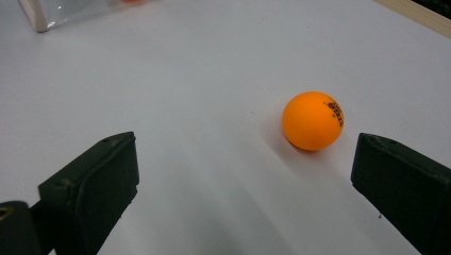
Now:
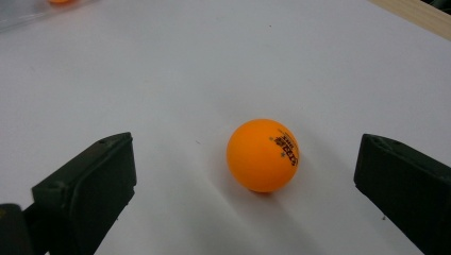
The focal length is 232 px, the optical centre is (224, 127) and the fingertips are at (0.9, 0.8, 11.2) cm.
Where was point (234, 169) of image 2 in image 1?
[289, 130]
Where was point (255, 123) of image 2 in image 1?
[307, 95]
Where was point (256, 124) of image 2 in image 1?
[309, 95]
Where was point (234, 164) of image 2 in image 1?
[289, 125]
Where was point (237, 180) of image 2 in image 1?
[290, 139]
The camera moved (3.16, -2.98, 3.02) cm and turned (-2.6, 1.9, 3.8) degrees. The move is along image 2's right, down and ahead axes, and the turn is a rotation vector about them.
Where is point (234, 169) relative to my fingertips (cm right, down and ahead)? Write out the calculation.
Same point in image 1: (289, 130)
Lens distortion: small
Corrected for the turn = (289, 130) rotated by (2.6, -1.9, -3.8) degrees = (281, 115)
Disparity in y = 115 - 169 = -54 px
Pixels from centre = 115 - 127 = -12 px
Depth = (focal length · move down - pixels from centre · move ahead) / disparity = (232 · (-2.98) - (-12) · 3.02) / (-54) = (-691.36 - (-36.24)) / (-54) = -655.12 / (-54) = 12.1 cm
Right of the camera = (x - centre x) · depth / focal length = (234 - 224) · 12.1 / 232 = 0.5 cm
Down from the camera = (y - centre y) · depth / focal length = (169 - 127) · 12.1 / 232 = 2.2 cm
Offset = (right, down, depth) - fingertips = (0.5, 2.2, 12.1) - (0.9, 0.8, 11.2) = (-0.4, 1.4, 0.9) cm
Between the fingers? maybe
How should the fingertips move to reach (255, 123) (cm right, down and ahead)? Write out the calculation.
Same point in image 1: (307, 95)
Lens distortion: small
Corrected for the turn = (307, 95) rotated by (2.6, -1.9, -3.8) degrees = (296, 79)
Disparity in y = 79 - 123 = -44 px
Pixels from centre = 79 - 127 = -48 px
Depth = (focal length · move down - pixels from centre · move ahead) / disparity = (232 · (-2.98) - (-48) · 3.02) / (-44) = (-691.36 - (-144.96)) / (-44) = -546.4 / (-44) = 12.4 cm
Right of the camera = (x - centre x) · depth / focal length = (255 - 224) · 12.4 / 232 = 1.7 cm
Down from the camera = (y - centre y) · depth / focal length = (123 - 127) · 12.4 / 232 = -0.2 cm
Offset = (right, down, depth) - fingertips = (1.7, -0.2, 12.4) - (0.9, 0.8, 11.2) = (0.8, -1.0, 1.2) cm
Between the fingers? maybe
